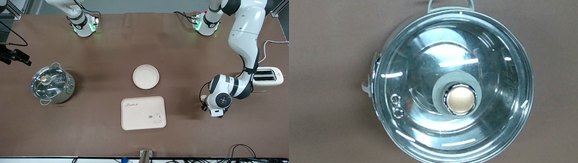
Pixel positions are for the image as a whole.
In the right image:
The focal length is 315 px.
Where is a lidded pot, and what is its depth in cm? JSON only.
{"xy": [454, 98], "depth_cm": 41.6}
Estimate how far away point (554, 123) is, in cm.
60.8
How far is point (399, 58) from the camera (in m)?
0.516
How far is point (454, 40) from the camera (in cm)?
56.4
